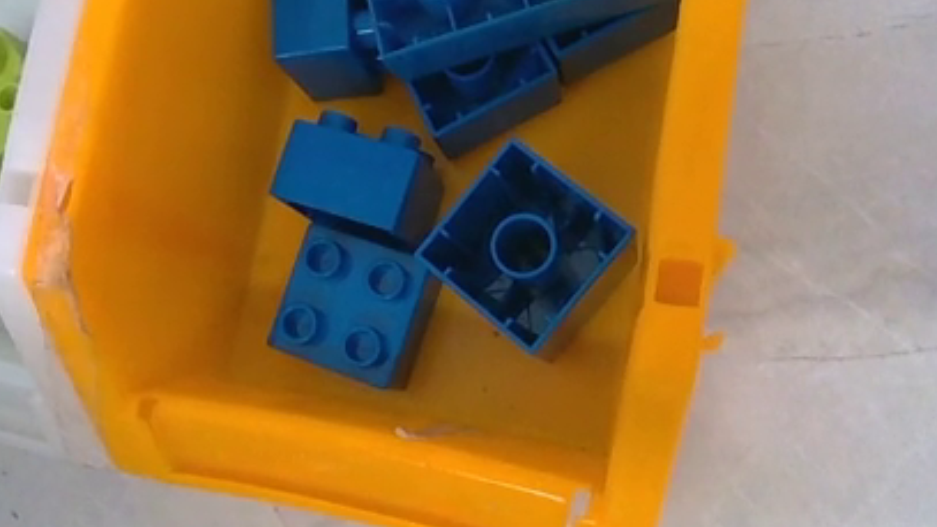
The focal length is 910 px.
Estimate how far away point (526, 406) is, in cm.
21.6
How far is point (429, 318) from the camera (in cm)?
22.1
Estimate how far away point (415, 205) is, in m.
0.202
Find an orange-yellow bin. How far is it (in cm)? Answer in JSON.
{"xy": [360, 482], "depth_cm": 18.2}
